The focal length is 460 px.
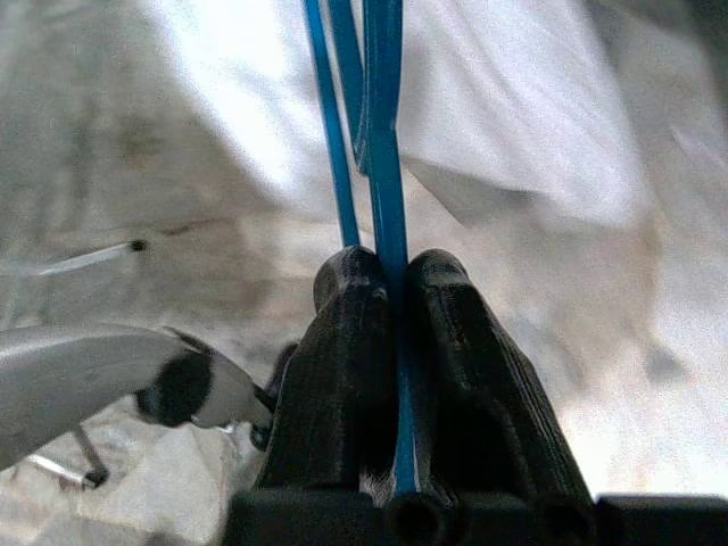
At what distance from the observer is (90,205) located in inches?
40.92

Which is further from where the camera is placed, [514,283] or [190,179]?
[190,179]

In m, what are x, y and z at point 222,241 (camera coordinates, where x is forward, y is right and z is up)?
(0.886, -0.270, 0.053)

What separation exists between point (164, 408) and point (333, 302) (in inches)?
17.11

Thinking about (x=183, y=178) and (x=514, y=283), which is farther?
(x=183, y=178)

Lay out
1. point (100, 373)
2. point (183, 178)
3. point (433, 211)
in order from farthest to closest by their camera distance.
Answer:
point (183, 178), point (433, 211), point (100, 373)

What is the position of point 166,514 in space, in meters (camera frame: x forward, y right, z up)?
(0.784, -0.333, -0.415)

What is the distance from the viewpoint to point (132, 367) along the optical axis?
0.39 meters

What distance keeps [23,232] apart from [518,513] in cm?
134.6

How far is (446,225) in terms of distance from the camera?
73.8 centimetres

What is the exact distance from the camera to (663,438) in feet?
1.96

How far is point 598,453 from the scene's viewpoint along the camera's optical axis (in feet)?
2.03

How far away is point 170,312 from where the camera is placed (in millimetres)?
887

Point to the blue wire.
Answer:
(388,137)

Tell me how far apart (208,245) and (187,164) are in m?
0.19

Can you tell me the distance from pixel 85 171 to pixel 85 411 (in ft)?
2.96

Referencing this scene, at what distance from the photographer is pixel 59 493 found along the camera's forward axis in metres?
0.88

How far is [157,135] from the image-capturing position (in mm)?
1012
